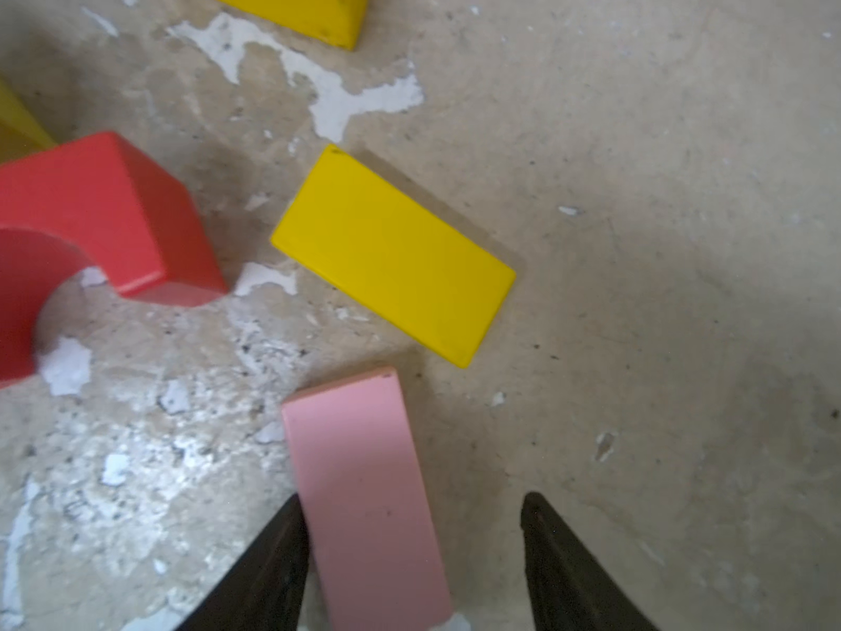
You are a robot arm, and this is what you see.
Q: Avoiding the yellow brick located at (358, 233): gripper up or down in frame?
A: Down.
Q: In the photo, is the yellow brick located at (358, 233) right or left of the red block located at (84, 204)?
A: Right.
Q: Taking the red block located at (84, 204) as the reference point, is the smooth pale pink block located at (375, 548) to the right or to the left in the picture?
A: Right.
